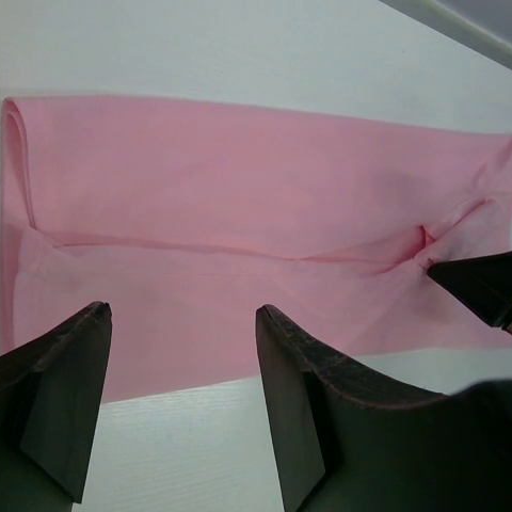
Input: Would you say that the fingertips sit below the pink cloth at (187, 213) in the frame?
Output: Yes.
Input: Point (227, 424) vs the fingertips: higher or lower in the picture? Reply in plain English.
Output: In the picture, point (227, 424) appears lower than the fingertips.
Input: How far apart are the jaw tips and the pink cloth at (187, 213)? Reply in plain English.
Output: 16.7 cm from the fingertips.
